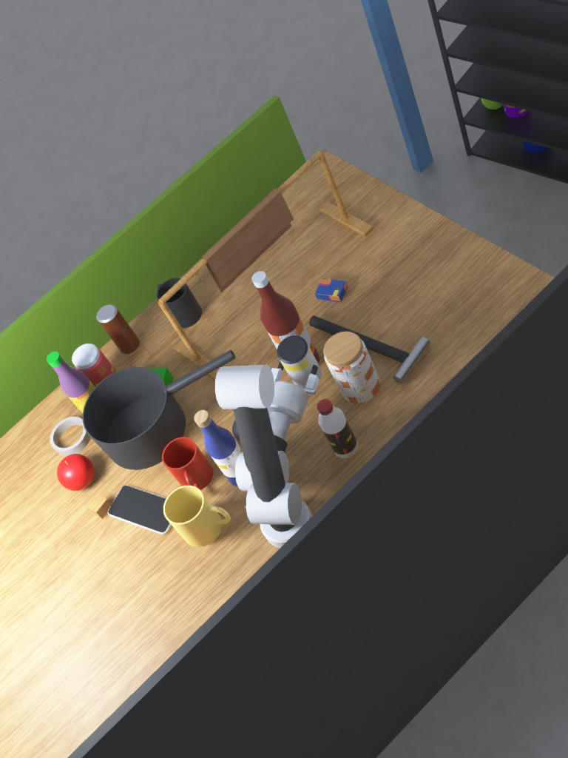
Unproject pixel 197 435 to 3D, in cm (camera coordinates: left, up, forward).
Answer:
(19.2, -12.5, 238.5)

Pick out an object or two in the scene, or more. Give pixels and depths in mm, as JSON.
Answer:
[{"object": "bottle", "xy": [336, 429], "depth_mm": 2144}, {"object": "hammer", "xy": [381, 348], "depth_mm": 2328}]

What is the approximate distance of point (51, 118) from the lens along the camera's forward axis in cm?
462.6

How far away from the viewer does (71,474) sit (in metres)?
2.346

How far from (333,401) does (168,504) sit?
1.371ft

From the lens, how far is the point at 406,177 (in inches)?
147.85

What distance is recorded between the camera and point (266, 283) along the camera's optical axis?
85.73 inches

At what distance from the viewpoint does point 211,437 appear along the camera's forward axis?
84.29 inches

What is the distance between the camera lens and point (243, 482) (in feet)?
7.062

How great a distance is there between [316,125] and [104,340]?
5.288 ft

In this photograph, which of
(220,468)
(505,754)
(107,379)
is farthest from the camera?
(505,754)

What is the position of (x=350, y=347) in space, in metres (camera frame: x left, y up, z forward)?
(-0.134, 0.064, 2.193)

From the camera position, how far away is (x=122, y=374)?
241.6 cm

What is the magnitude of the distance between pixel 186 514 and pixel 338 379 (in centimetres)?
42.2

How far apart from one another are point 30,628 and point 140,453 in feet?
1.396

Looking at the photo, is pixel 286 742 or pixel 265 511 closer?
pixel 265 511

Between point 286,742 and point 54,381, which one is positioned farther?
point 54,381

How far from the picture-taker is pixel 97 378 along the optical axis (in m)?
2.466
